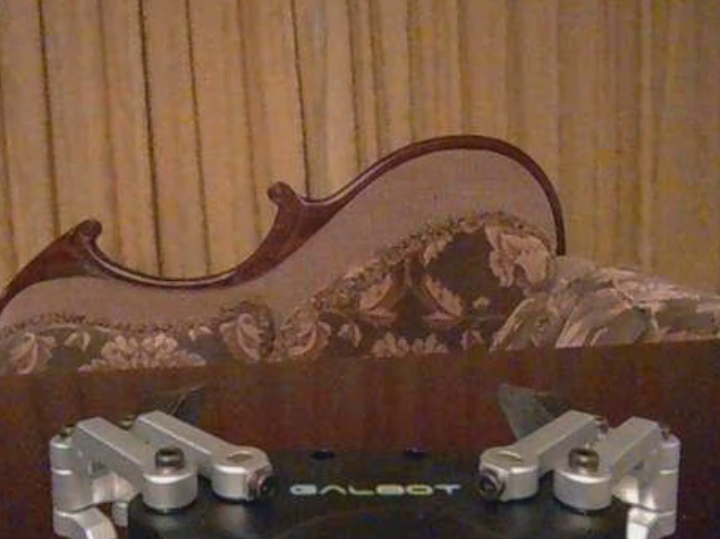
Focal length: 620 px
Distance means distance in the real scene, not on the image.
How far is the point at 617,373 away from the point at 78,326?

4.4 ft

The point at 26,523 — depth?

1.1 ft

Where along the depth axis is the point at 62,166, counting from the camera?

7.2 ft

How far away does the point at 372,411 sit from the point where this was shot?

1.7 ft

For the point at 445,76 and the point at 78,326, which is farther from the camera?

the point at 445,76

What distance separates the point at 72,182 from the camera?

7.2 ft

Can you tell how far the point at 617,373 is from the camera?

1.9 ft

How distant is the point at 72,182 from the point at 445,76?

4.7 ft

